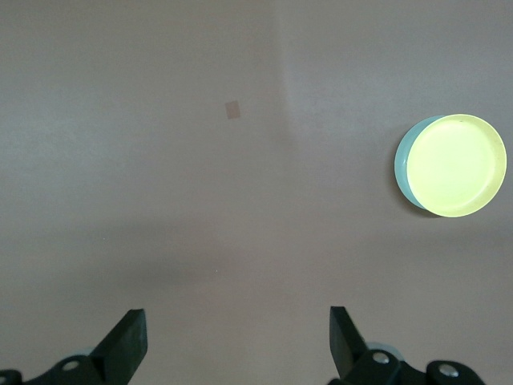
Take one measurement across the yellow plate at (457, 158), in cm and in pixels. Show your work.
True size ~ 18.5 cm
Edge pixels: (429, 124), (484, 206)
Apparent size = sqrt((484 - 429)**2 + (206 - 124)**2) = 99 px
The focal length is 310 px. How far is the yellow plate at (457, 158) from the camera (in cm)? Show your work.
Distance = focal length * true size / apparent size = 310 * 18.5 / 99 = 57.9 cm
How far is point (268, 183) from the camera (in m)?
0.585
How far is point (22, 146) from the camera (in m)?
0.564
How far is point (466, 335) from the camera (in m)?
0.639
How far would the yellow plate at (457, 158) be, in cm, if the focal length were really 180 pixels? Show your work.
Distance = focal length * true size / apparent size = 180 * 18.5 / 99 = 33.6 cm
